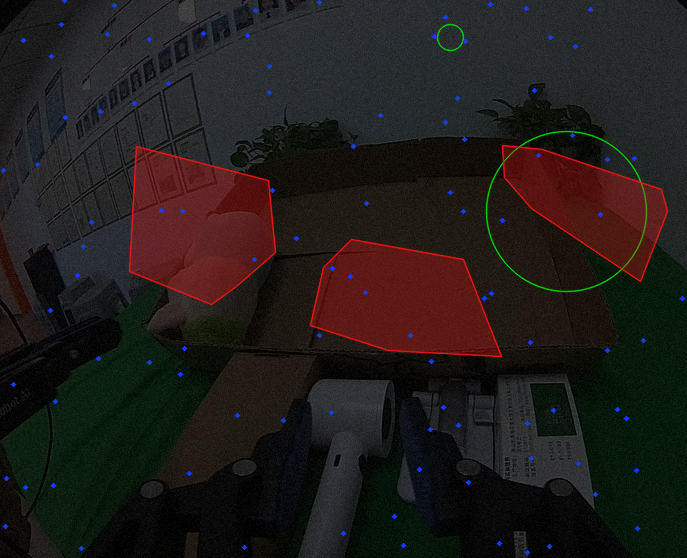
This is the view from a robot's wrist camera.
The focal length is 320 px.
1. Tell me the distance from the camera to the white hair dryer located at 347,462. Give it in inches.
About 6.3 inches from the camera.
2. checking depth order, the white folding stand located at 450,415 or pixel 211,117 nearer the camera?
It's the white folding stand located at 450,415.
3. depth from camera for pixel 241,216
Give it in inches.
Approximately 13.6 inches.
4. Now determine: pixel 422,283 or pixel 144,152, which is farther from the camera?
The farther one is pixel 144,152.
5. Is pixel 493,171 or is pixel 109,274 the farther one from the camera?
Pixel 109,274 is the farther one.
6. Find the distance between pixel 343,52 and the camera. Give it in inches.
It's roughly 46.1 inches from the lens.
